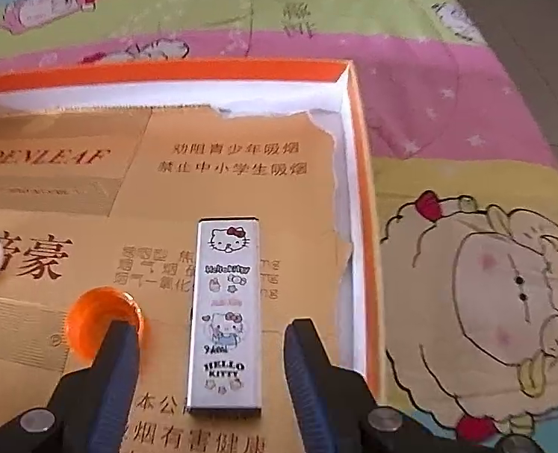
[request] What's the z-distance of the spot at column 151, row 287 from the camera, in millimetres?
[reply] 179 mm
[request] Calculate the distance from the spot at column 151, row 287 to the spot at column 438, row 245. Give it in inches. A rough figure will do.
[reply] 5 in
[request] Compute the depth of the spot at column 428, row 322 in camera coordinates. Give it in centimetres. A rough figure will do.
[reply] 17 cm
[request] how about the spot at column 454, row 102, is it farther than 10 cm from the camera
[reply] yes
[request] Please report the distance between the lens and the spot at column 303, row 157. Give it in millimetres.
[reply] 224 mm
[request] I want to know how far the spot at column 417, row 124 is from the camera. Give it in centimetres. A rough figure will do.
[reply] 25 cm
